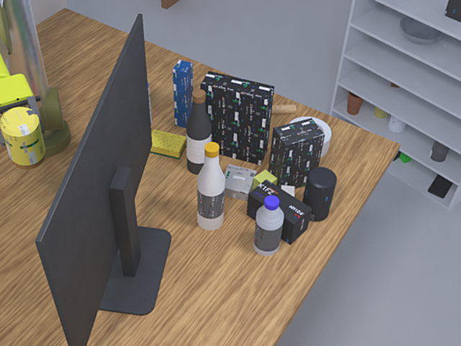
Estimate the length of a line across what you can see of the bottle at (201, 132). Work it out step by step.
Actual size: about 5.7 cm
Edges: (186, 132), (211, 132)
Apparent size = 211 - 186 = 25 px
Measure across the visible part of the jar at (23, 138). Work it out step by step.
Actual size: about 6.2 cm
Edges: (6, 143), (41, 133)
Apparent size = sqrt((41 - 6)^2 + (143 - 133)^2) = 36 px
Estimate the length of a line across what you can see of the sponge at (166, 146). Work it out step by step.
Actual size: about 6.1 cm
Edges: (165, 155), (170, 133)
Apparent size = sqrt((170 - 165)^2 + (155 - 133)^2) = 23 px
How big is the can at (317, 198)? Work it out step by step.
Actual size: about 13.2 cm
Edges: (312, 221), (324, 167)
Apparent size = sqrt((324 - 312)^2 + (221 - 167)^2) = 55 px
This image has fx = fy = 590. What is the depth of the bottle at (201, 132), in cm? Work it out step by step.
Depth = focal length * actual size / apparent size = 590 * 5.7 / 25 = 134.5 cm
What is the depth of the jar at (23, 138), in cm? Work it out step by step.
Depth = focal length * actual size / apparent size = 590 * 6.2 / 36 = 101.6 cm
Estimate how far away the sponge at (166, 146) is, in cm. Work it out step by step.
Depth = focal length * actual size / apparent size = 590 * 6.1 / 23 = 156.5 cm
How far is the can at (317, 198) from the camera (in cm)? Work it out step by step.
Depth = focal length * actual size / apparent size = 590 * 13.2 / 55 = 141.6 cm
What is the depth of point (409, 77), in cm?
227.8
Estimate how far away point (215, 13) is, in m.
3.369
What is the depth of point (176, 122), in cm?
158.8
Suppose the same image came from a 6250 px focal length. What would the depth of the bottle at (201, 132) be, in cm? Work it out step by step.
Depth = focal length * actual size / apparent size = 6250 * 5.7 / 25 = 1425.0 cm
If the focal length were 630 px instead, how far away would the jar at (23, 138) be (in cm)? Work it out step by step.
Depth = focal length * actual size / apparent size = 630 * 6.2 / 36 = 108.5 cm
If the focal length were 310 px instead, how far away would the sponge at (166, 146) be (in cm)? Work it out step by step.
Depth = focal length * actual size / apparent size = 310 * 6.1 / 23 = 82.2 cm
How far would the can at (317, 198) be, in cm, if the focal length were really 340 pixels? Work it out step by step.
Depth = focal length * actual size / apparent size = 340 * 13.2 / 55 = 81.6 cm
